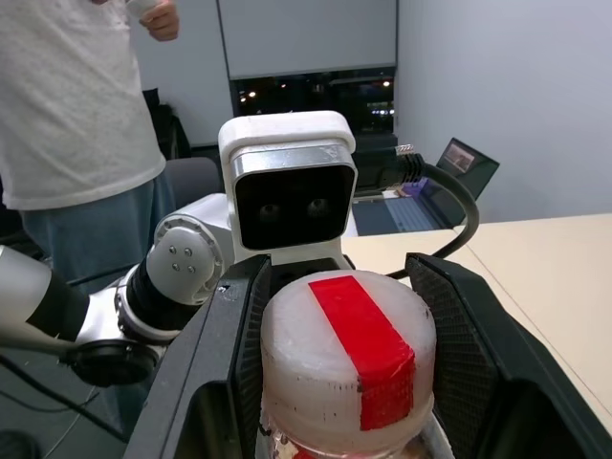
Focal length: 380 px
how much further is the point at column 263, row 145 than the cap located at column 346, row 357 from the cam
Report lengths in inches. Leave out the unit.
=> 2.0
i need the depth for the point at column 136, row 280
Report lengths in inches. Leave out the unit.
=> 10.6
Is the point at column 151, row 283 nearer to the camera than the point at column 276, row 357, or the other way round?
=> point at column 276, row 357
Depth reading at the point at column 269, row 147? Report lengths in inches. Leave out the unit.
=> 4.8
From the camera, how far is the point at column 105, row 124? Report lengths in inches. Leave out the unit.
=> 32.2
